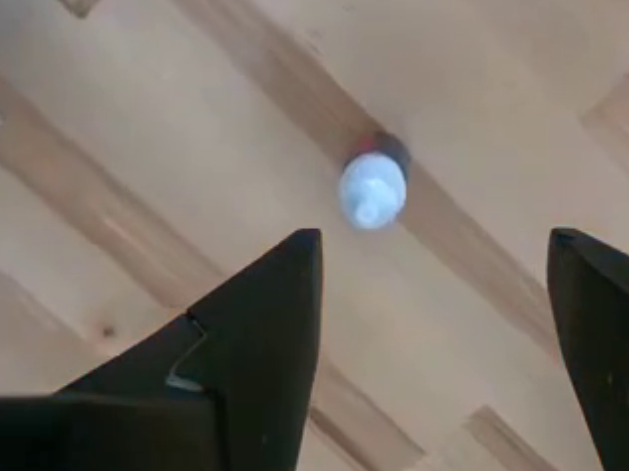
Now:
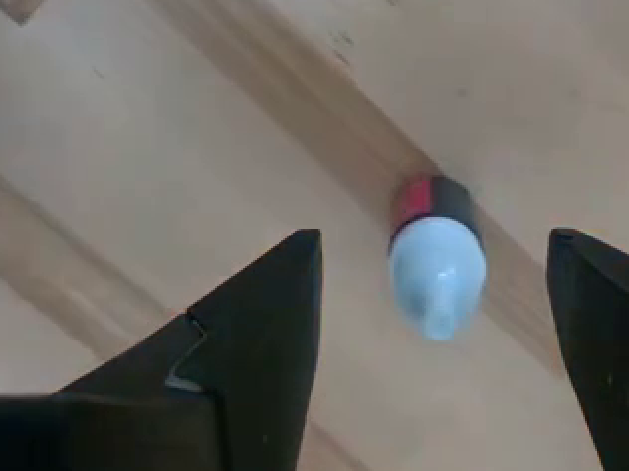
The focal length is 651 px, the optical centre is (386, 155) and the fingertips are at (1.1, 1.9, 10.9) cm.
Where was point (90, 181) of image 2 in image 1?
[127, 134]
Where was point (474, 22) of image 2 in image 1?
[408, 22]
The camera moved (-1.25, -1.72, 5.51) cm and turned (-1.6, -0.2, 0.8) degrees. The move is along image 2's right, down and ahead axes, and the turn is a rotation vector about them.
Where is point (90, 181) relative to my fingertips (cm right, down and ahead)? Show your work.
Same point in image 1: (127, 134)
Lens distortion: small
With the camera's turn undone = (127, 134) rotated by (1.6, 0.2, -0.8) degrees = (129, 119)
Disparity in y = 119 − 181 = -62 px
Pixels from centre = 119 − 155 = -36 px
Depth = (focal length × move down − pixels from centre × move ahead) ÷ disparity = (651 × (-1.72) − (-36) × 5.51) ÷ (-62) = (-1119.72 − (-198.36)) ÷ (-62) = -921.36 ÷ (-62) = 14.9 cm
Right of the camera = (x − centre x) × depth ÷ focal length = (90 − 386) × 14.9 ÷ 651 = -6.8 cm
Down from the camera = (y − centre y) × depth ÷ focal length = (181 − 155) × 14.9 ÷ 651 = 0.6 cm
Offset = (right, down, depth) − fingertips = (-6.8, 0.6, 14.9) − (1.1, 1.9, 10.9) = (-7.9, -1.3, 4.0) cm
Between the fingers? no
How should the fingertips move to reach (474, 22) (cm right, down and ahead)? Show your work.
Same point in image 1: (408, 22)
Lens distortion: small
With the camera's turn undone = (408, 22) rotated by (1.6, 0.2, -0.8) degrees = (408, 3)
Disparity in x = 408 − 474 = -66 px
Pixels from centre = 408 − 386 = 22 px
Depth = (focal length × move right − pixels from centre × move ahead) ÷ disparity = (651 × (-1.25) − 22 × 5.51) ÷ (-66) = (-813.75 − 121.22) ÷ (-66) = -934.97 ÷ (-66) = 14.2 cm
Right of the camera = (x − centre x) × depth ÷ focal length = (474 − 386) × 14.2 ÷ 651 = 1.9 cm
Down from the camera = (y − centre y) × depth ÷ focal length = (22 − 155) × 14.2 ÷ 651 = -2.9 cm
Offset = (right, down, depth) − fingertips = (1.9, -2.9, 14.2) − (1.1, 1.9, 10.9) = (0.8, -4.8, 3.3) cm
Between the fingers? no
